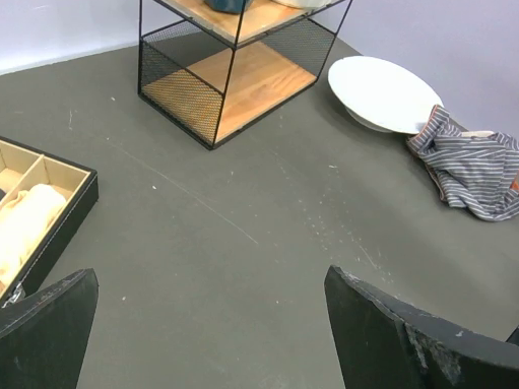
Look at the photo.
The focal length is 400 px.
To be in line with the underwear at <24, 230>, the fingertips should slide 18.0 centimetres left.
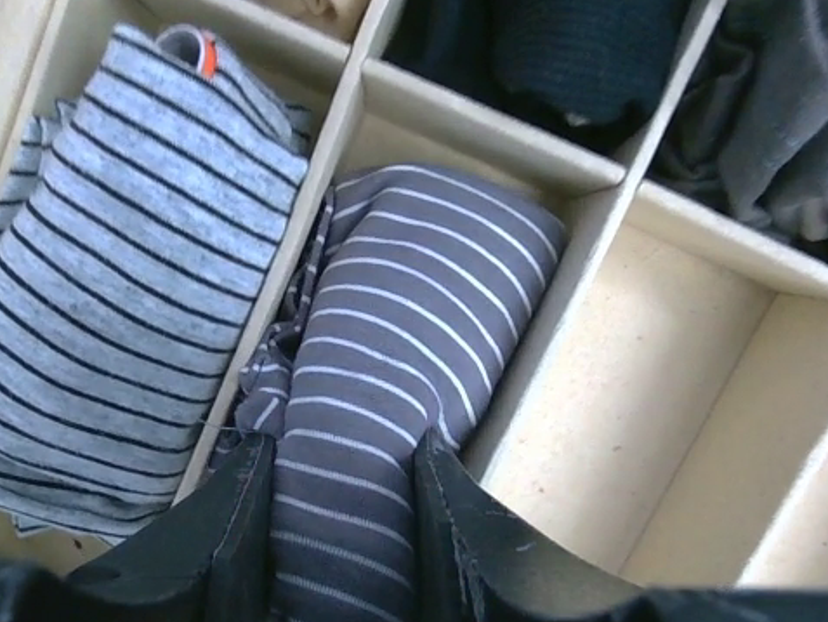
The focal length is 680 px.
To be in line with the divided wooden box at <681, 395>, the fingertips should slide 8.7 centimetres right.
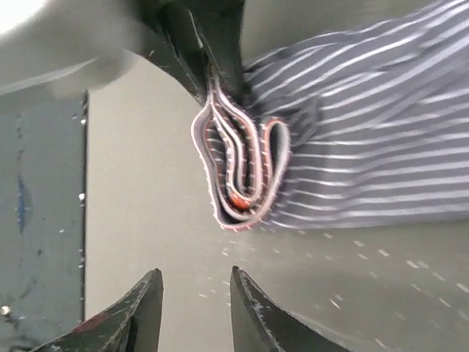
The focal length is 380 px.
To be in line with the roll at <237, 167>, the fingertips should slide 2.0 centimetres right.
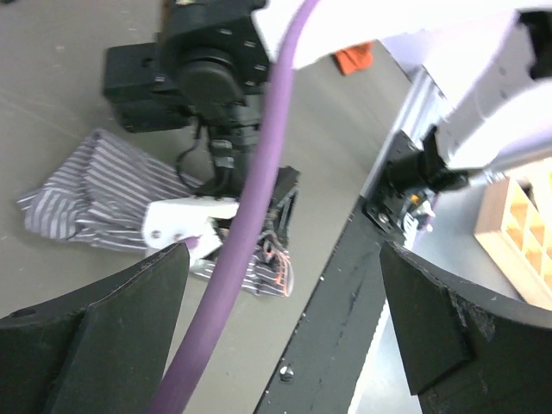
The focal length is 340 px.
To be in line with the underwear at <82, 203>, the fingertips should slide 17.9 centimetres left.
